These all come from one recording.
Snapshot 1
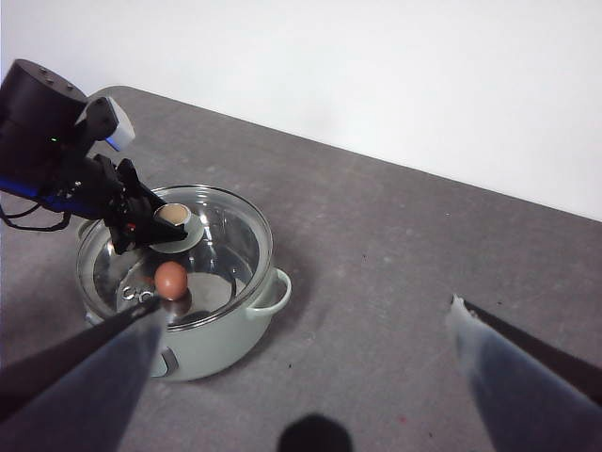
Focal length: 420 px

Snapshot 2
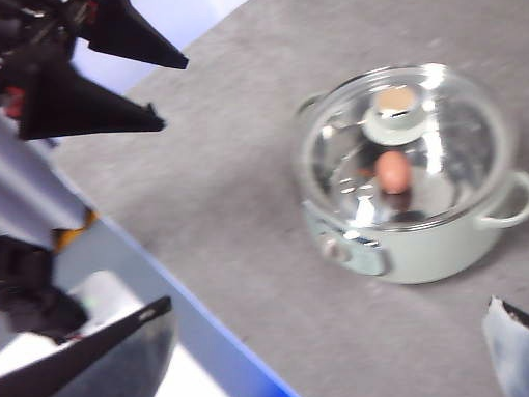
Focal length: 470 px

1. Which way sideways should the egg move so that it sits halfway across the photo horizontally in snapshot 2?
left
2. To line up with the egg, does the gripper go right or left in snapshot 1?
left
